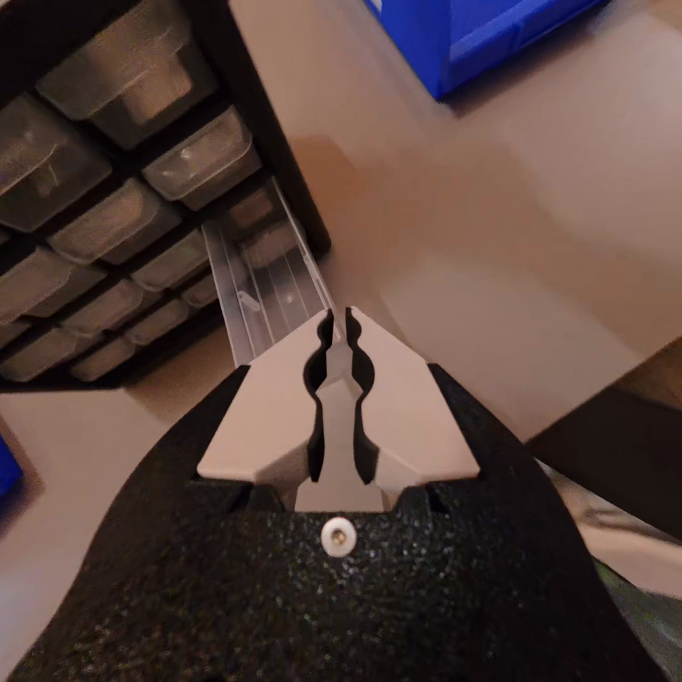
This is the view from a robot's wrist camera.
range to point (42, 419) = 0.314 m
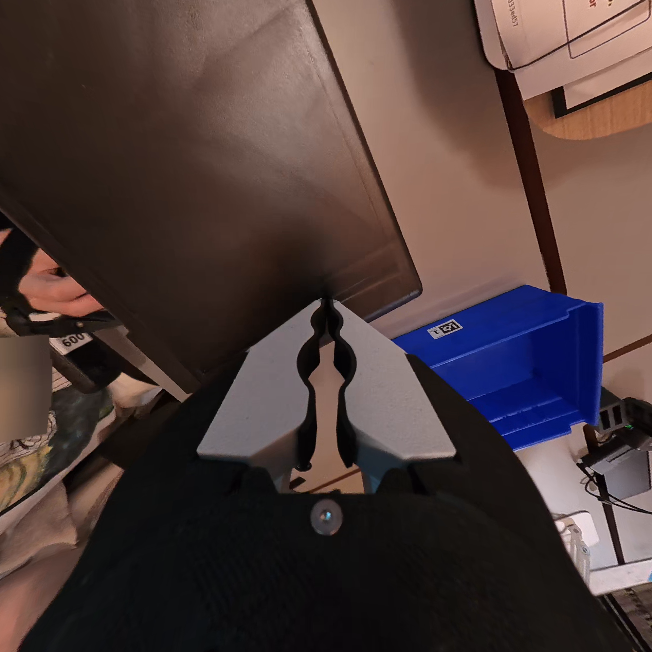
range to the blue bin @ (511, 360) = 0.454 m
